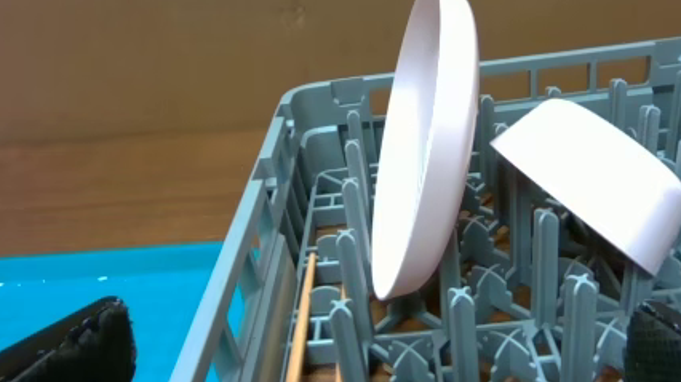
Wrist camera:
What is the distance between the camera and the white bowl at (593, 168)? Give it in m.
about 0.259m
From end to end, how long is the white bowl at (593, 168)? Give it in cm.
about 9.9cm
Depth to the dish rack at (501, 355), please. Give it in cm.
about 26.9cm
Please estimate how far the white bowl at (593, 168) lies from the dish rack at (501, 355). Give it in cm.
about 10.8cm
